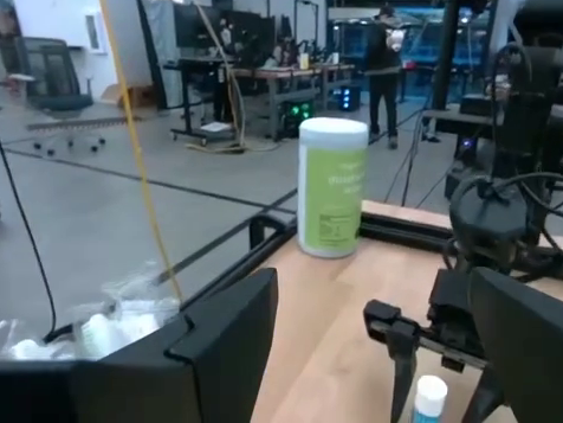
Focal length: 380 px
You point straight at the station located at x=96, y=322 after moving 14 cm to the left and 7 cm down.
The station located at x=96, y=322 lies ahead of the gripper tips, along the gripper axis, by 7 cm.
